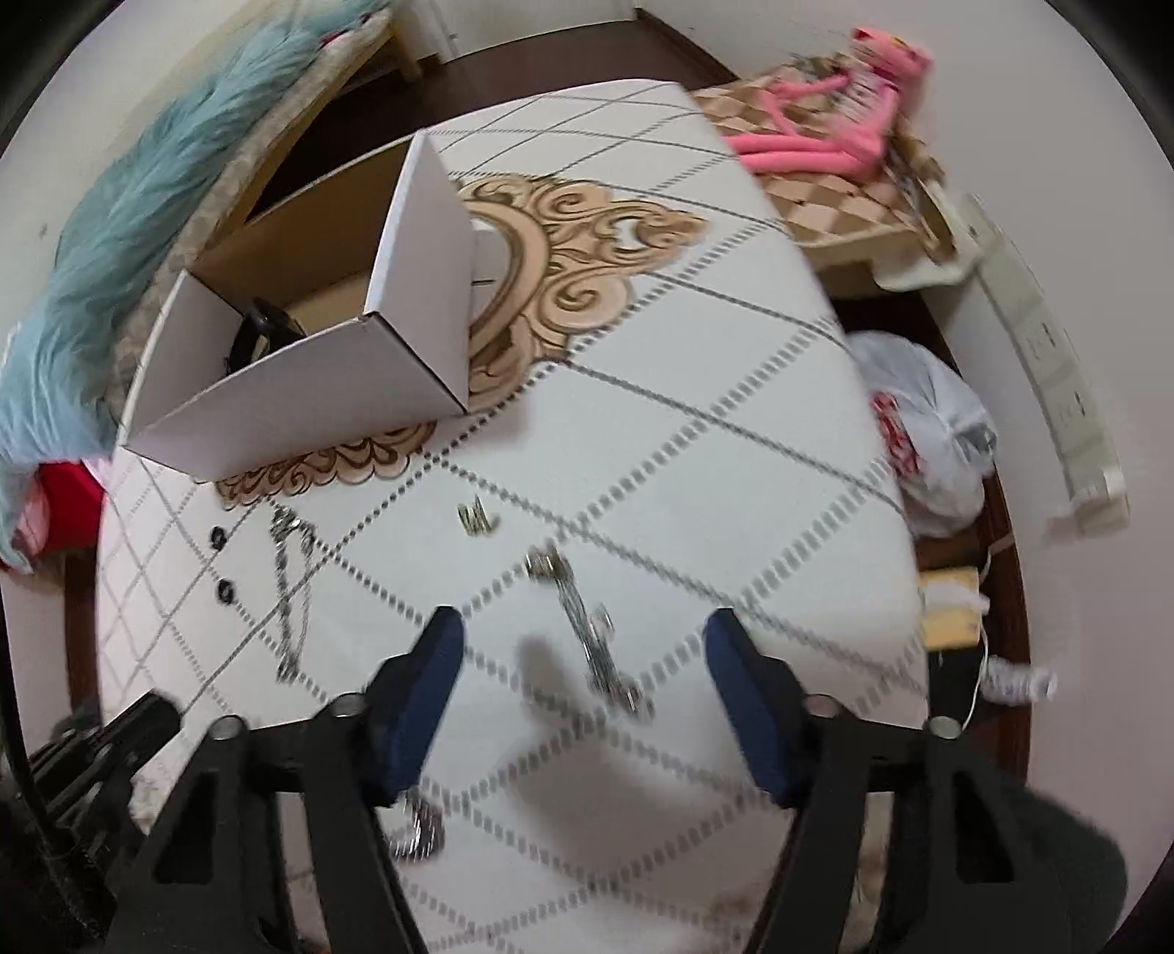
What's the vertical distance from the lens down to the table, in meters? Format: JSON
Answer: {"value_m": 0.152}
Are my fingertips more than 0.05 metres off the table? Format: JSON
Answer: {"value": false}
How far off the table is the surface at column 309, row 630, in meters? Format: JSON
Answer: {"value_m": 0.000}
